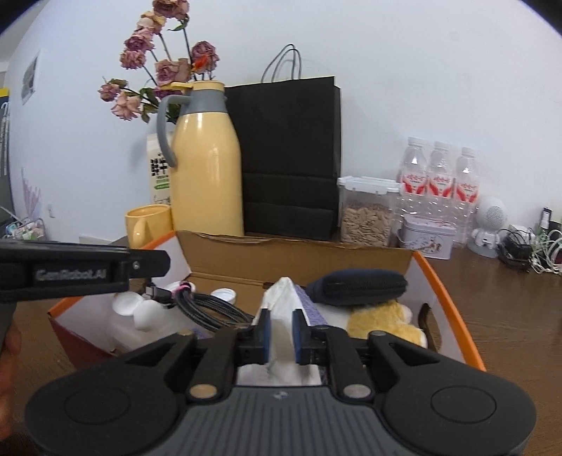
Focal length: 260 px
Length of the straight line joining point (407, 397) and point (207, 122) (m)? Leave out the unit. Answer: 0.455
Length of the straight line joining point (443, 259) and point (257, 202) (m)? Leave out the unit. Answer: 0.397
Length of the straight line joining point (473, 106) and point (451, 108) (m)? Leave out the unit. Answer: 0.060
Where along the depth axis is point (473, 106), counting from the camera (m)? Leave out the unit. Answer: 0.397
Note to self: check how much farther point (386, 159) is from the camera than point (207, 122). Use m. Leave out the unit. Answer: 0.132
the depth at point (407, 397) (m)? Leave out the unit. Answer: 0.050
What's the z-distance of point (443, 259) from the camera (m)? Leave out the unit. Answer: 0.432
